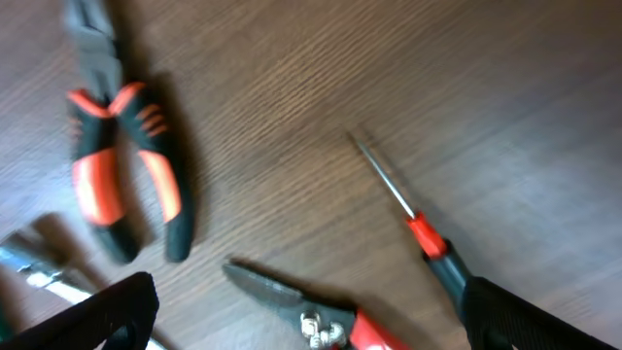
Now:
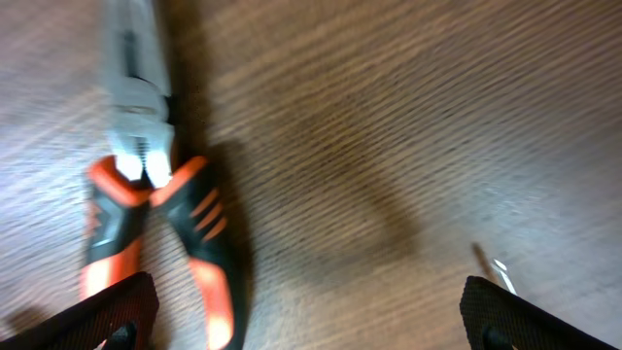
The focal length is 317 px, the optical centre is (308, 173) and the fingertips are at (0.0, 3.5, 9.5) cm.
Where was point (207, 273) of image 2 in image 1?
[154, 159]
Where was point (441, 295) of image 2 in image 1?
[332, 175]
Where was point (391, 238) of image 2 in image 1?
[286, 133]
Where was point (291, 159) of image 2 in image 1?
[206, 80]
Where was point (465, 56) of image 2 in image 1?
out of view
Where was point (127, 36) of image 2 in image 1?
[81, 4]
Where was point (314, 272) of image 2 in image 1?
[237, 165]
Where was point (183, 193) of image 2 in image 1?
[131, 105]
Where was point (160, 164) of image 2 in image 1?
[115, 88]
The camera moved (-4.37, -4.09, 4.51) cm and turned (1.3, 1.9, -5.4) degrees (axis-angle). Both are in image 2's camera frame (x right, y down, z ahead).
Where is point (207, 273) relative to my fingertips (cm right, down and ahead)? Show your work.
Same point in image 1: (154, 159)
Lens distortion: small
Corrected for the turn = (154, 159) rotated by (-1.3, -1.9, 5.4) degrees = (143, 151)
Parallax in y = 151 - 273 = -122 px
Pixels from centre = 151 - 173 = -22 px
Depth = (focal length × move down - pixels from centre × move ahead) / parallax = (317 × (-4.09) - (-22) × 4.51) / (-122) = (-1296.53 - (-99.22)) / (-122) = -1197.31 / (-122) = 9.8 cm
Right of the camera = (x - centre x) × depth / focal length = (207 - 308) × 9.8 / 317 = -3.1 cm
Down from the camera = (y - centre y) × depth / focal length = (273 - 173) × 9.8 / 317 = 3.1 cm
From the fingertips = (right, down, depth) - fingertips = (-3.1, 3.1, 9.8) - (0.0, 3.5, 9.5) = (-3.1, -0.4, 0.3) cm
Between the fingers? maybe
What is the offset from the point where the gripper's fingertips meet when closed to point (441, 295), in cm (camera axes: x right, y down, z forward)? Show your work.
Same point in image 1: (332, 175)
Lens distortion: small
Corrected for the turn = (332, 175) rotated by (-1.3, -1.9, 5.4) degrees = (321, 184)
Parallax in x = 321 - 441 = -120 px
Pixels from centre = 321 - 308 = 13 px
Depth = (focal length × move right - pixels from centre × move ahead) / parallax = (317 × (-4.37) - 13 × 4.51) / (-120) = (-1385.29 - 58.63) / (-120) = -1443.92 / (-120) = 12.0 cm
Right of the camera = (x - centre x) × depth / focal length = (441 - 308) × 12.0 / 317 = 5.0 cm
Down from the camera = (y - centre y) × depth / focal length = (295 - 173) × 12.0 / 317 = 4.6 cm
From the fingertips = (right, down, depth) - fingertips = (5.0, 4.6, 12.0) - (0.0, 3.5, 9.5) = (5.0, 1.1, 2.5) cm
Between the fingers? no
